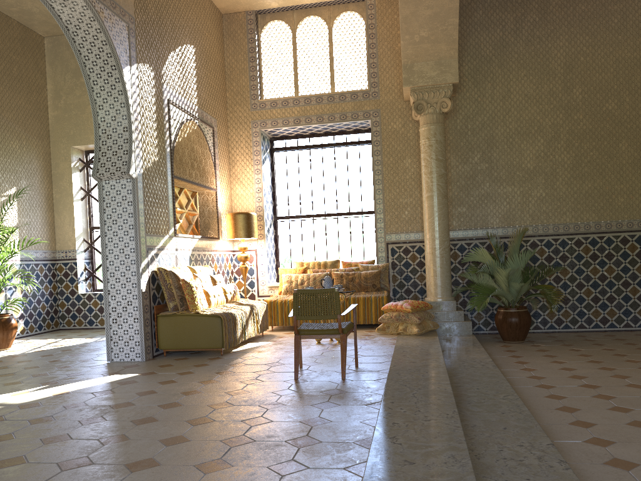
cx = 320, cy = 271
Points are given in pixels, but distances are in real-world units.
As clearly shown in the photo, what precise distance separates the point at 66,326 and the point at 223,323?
7775mm

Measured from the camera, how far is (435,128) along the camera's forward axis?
12448 mm

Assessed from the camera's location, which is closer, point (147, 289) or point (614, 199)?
point (147, 289)

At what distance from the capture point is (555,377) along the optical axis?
848cm

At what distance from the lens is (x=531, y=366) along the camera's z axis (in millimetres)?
9327

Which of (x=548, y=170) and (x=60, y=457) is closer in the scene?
(x=60, y=457)

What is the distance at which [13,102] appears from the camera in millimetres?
13774

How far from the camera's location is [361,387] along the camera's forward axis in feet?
22.2

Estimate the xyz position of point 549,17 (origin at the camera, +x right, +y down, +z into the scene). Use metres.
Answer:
(5.31, -5.87, 12.84)

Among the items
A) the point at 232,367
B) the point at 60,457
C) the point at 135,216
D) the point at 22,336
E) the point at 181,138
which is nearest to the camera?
the point at 60,457

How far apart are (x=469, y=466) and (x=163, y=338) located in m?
6.82

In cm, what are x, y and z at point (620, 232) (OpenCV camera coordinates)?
(686, -90, 1270)

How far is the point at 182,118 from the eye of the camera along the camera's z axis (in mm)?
11432

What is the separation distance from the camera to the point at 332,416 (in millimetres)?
5583

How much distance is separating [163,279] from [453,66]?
7692 millimetres

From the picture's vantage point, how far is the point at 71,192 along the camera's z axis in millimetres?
15041

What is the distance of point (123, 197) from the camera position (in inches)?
369

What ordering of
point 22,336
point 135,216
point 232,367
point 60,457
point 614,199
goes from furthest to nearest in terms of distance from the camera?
1. point 22,336
2. point 614,199
3. point 135,216
4. point 232,367
5. point 60,457

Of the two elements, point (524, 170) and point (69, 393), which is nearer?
point (69, 393)

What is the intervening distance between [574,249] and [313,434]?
10053 mm

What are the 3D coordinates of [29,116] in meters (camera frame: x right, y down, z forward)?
(-7.54, -4.02, 14.34)

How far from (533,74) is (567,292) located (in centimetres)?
513

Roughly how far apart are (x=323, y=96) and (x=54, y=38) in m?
7.63
